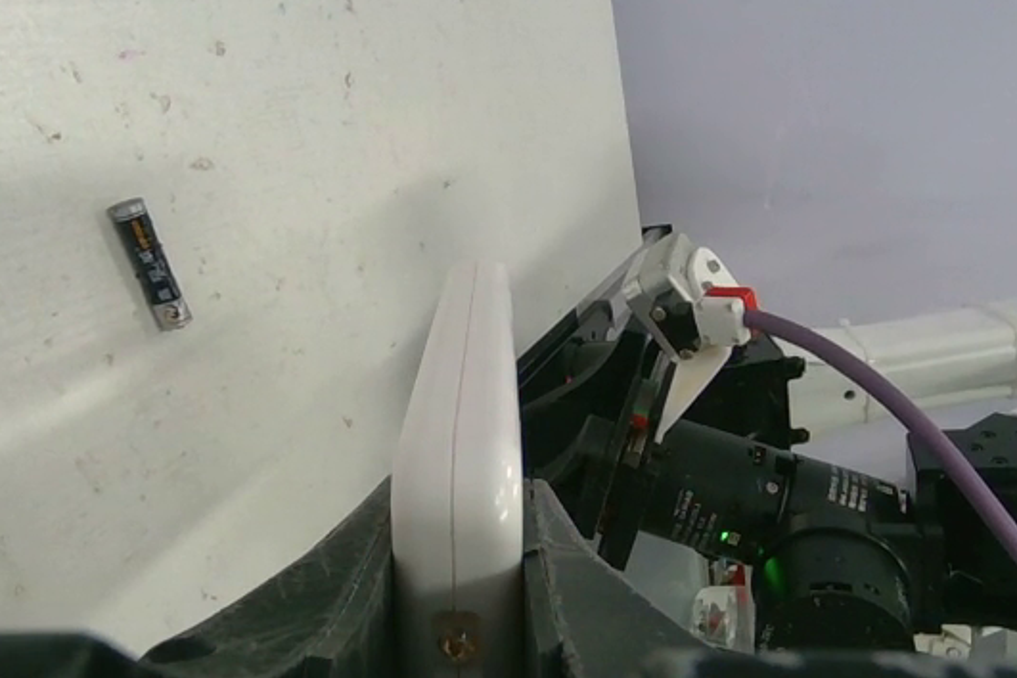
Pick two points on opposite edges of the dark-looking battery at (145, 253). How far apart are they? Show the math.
Physical size: about 4.3 cm
Endpoints: (123, 201), (179, 329)
Size in the image = sqrt((179 - 123)^2 + (329 - 201)^2) = 140 px
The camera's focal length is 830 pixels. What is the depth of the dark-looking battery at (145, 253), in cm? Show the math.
Depth = focal length * physical size / size in the image = 830 * 4.3 / 140 = 25.5 cm
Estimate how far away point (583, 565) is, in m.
0.098
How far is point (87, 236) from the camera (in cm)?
24.8
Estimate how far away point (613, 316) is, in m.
0.663
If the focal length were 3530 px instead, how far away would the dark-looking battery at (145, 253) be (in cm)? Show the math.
Depth = focal length * physical size / size in the image = 3530 * 4.3 / 140 = 108.4 cm
